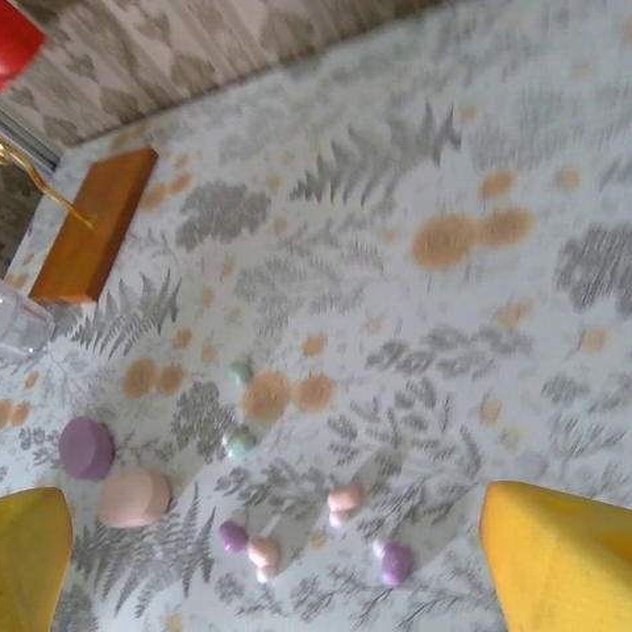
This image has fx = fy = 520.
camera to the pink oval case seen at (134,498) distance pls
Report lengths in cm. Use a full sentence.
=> The distance between the lens and the pink oval case seen at (134,498) is 38.3 cm.
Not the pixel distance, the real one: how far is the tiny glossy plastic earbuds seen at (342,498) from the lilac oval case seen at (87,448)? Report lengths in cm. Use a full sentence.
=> Going straight from the tiny glossy plastic earbuds seen at (342,498) to the lilac oval case seen at (87,448) covers 23.8 cm.
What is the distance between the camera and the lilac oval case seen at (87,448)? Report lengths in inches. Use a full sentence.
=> Measured from the camera, the lilac oval case seen at (87,448) is 17.3 in away.
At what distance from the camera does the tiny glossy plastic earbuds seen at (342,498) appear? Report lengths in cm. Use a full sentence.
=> The distance from the camera to the tiny glossy plastic earbuds seen at (342,498) is 31.0 cm.
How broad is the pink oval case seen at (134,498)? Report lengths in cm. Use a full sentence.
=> The breadth of the pink oval case seen at (134,498) is about 5.7 cm.
